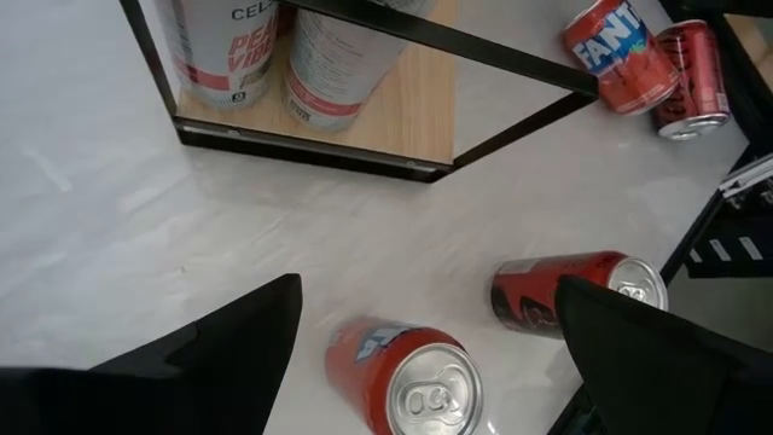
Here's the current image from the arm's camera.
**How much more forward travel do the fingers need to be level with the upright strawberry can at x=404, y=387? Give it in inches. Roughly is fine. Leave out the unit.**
2

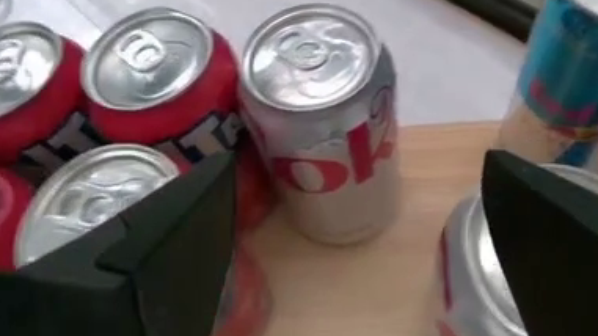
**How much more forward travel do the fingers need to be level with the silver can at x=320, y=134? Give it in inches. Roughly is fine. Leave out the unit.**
3

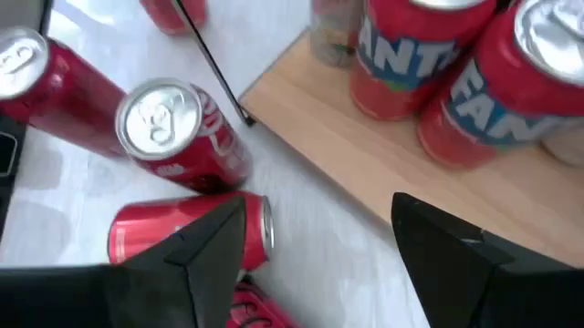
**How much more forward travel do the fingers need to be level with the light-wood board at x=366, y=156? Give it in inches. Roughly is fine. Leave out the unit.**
5

